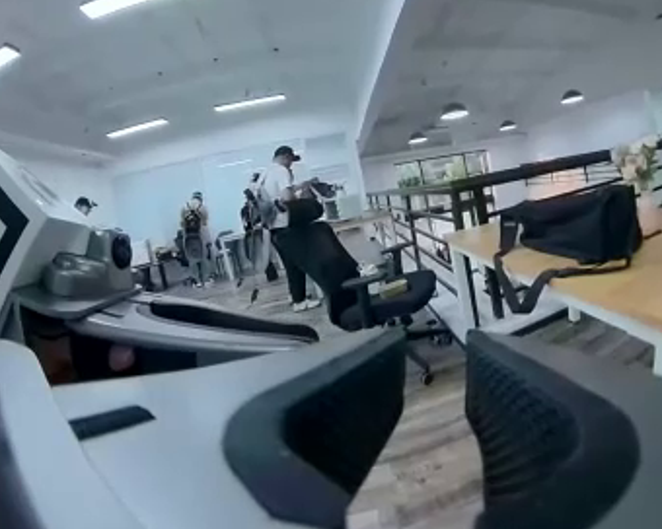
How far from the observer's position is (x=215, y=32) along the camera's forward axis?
11.395 feet

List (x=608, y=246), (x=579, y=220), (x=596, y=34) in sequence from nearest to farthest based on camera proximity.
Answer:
(x=608, y=246) < (x=579, y=220) < (x=596, y=34)

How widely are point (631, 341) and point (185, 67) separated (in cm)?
648.7

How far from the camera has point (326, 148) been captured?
18.521 ft

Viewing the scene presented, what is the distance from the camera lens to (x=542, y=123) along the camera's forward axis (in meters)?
4.997

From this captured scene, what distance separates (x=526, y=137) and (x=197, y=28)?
685.8 cm

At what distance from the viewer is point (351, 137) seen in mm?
5609

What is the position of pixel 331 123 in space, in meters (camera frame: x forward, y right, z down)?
(5.541, -0.096, -2.789)

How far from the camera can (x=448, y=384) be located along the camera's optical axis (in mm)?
1468

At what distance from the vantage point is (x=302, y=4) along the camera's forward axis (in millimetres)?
3012

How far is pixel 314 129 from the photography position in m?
5.541

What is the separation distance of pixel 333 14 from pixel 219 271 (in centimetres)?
456.3

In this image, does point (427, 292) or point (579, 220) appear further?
point (427, 292)

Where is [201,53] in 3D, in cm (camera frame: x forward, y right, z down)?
(400.6, -230.8, -313.6)

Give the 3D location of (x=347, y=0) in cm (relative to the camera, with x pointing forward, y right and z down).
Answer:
(292.2, -3.4, -337.8)

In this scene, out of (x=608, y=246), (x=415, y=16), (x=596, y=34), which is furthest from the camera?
(x=596, y=34)

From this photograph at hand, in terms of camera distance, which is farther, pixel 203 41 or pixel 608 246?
pixel 203 41

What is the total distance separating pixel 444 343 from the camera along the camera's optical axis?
181.3 cm

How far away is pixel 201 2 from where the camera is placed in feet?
9.124

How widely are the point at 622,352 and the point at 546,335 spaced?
465 mm

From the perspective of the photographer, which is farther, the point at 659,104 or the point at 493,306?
the point at 659,104

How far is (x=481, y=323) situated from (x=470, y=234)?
0.689 metres

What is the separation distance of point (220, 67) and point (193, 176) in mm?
2029
